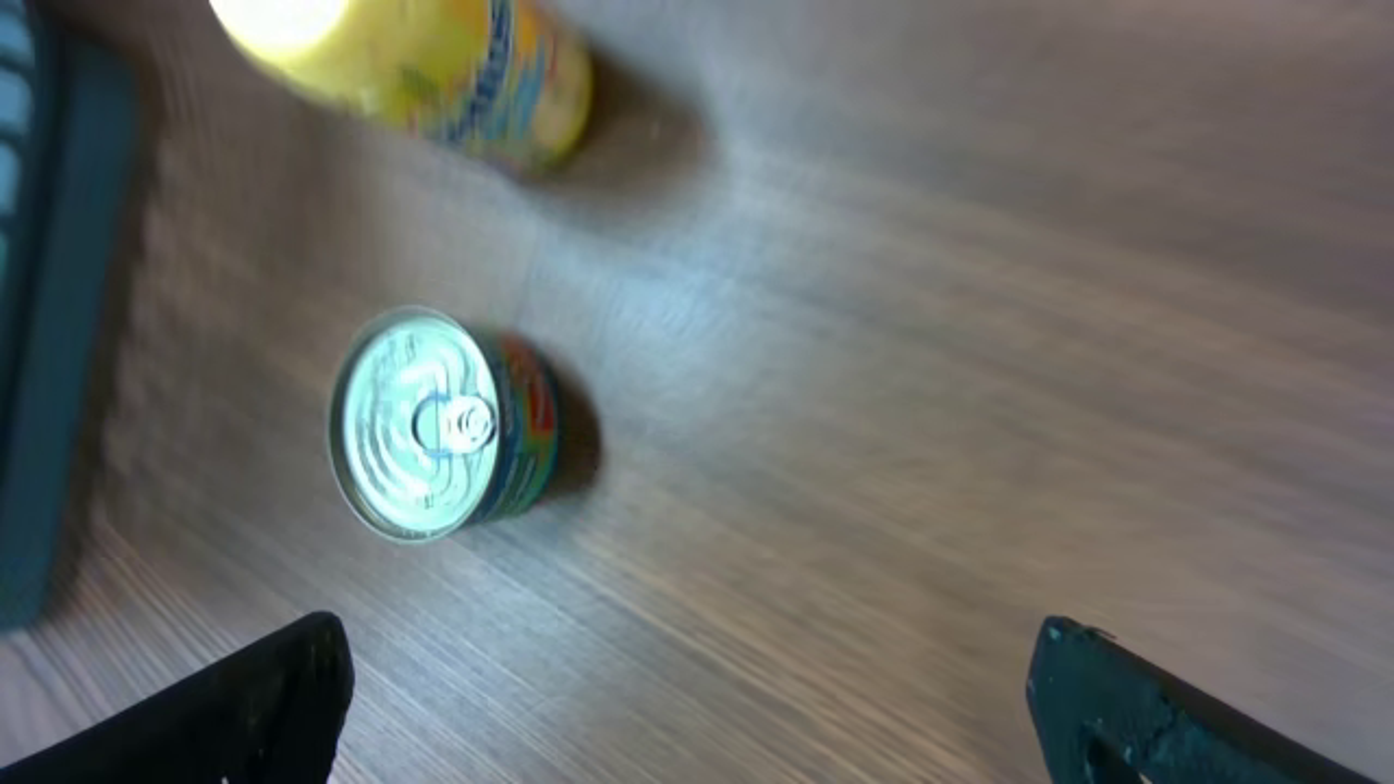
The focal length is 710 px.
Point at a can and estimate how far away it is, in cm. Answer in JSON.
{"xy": [443, 403], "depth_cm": 22.4}
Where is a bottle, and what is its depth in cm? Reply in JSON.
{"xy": [462, 72], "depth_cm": 18.7}
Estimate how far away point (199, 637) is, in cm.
32.2
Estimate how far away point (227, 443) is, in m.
0.32
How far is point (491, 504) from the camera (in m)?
0.22
